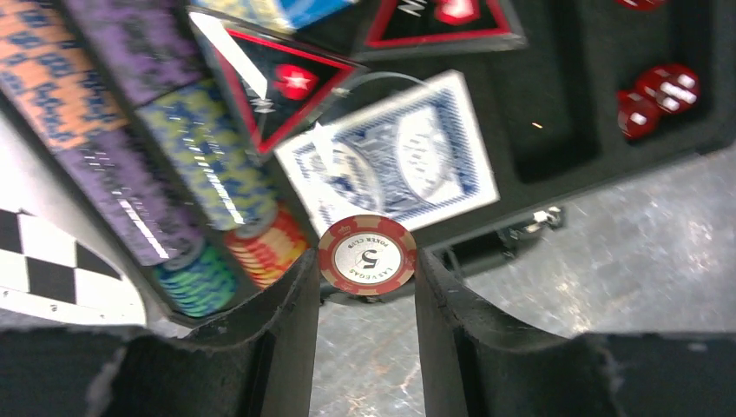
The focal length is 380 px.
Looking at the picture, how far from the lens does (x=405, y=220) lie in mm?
190

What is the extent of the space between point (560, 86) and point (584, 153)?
35 millimetres

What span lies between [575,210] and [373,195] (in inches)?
5.93

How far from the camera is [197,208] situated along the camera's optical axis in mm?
201

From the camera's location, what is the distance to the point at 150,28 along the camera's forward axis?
0.151 m

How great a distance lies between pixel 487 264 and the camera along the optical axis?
0.802 feet

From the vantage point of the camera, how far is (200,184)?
176mm

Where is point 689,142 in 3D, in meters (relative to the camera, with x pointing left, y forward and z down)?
(-0.150, 0.176, -0.032)

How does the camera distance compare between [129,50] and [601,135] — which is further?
[601,135]

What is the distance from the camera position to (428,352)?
0.325 ft

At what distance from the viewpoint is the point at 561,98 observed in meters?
0.188

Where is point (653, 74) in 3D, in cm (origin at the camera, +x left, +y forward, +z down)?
(-13.3, 17.7, -6.4)

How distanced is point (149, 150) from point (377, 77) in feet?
0.394

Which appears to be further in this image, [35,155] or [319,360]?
[319,360]

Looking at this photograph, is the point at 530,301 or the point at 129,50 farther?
the point at 530,301

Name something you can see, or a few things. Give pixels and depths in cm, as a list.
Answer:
- blue card deck (400,169): 17.5 cm

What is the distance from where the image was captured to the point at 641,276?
0.270 metres
